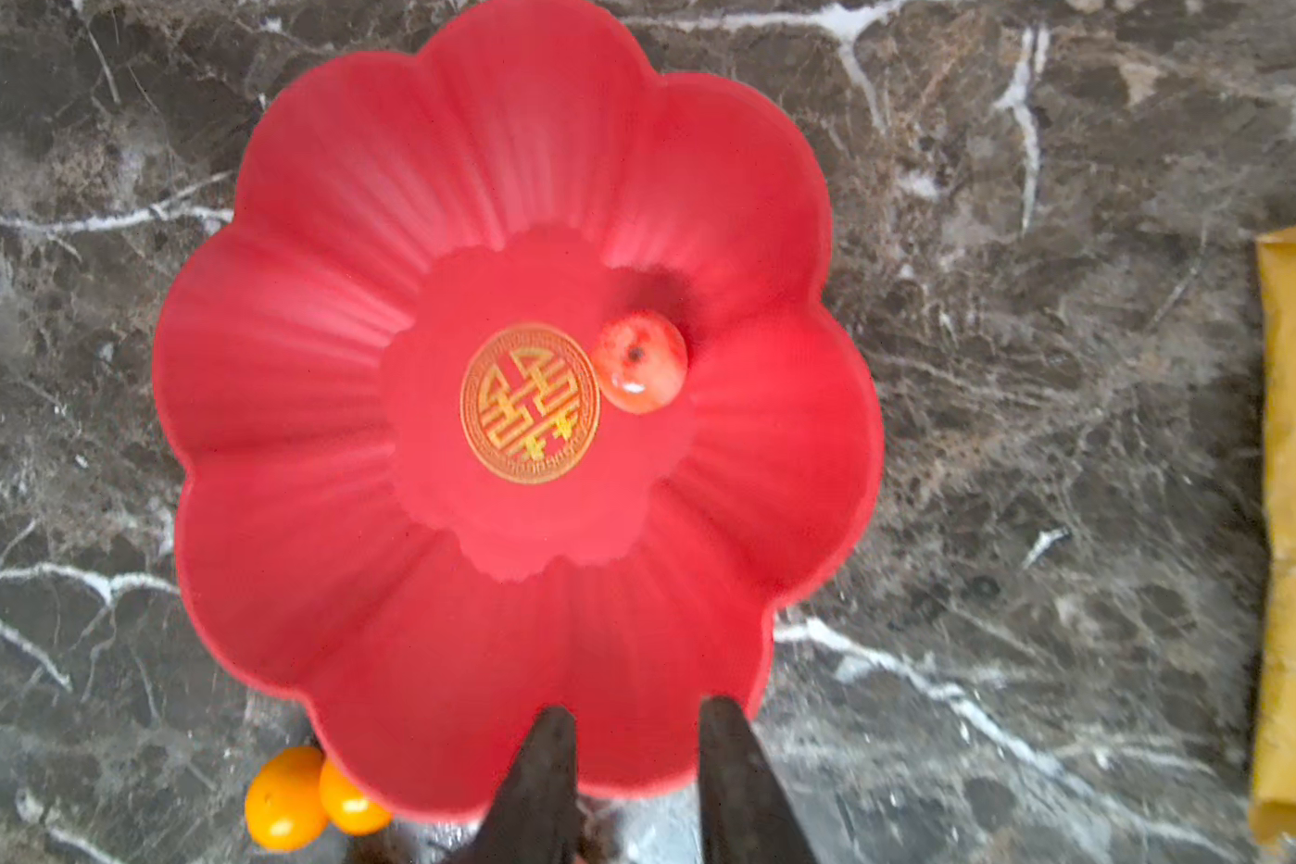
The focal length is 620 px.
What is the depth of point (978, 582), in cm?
22.2
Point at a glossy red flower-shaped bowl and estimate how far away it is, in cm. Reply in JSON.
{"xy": [463, 548], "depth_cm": 25.6}
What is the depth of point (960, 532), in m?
0.224
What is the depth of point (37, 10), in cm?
31.9
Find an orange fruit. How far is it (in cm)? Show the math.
Position in the image: (283, 810)
Endpoints: (246, 800), (320, 798)
Span in pixels = sqrt((320 - 246)^2 + (800 - 798)^2) = 74 px
Physical span: about 2.8 cm
Depth = focal length * physical span / span in pixels = 620 * 2.8 / 74 = 23.5 cm
